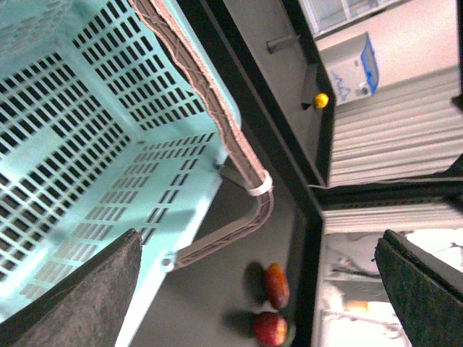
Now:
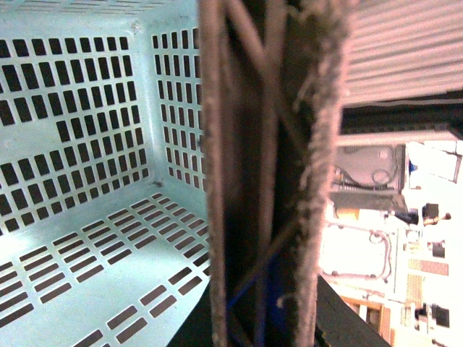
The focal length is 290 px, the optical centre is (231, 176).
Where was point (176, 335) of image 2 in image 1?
on the gripper
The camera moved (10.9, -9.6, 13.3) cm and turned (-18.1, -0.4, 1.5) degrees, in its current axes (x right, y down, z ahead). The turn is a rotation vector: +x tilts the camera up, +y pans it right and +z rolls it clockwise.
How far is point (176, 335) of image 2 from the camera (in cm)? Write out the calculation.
Same point in image 1: it moves with the camera, so can't triangulate
Estimated depth ~ 6.8 cm
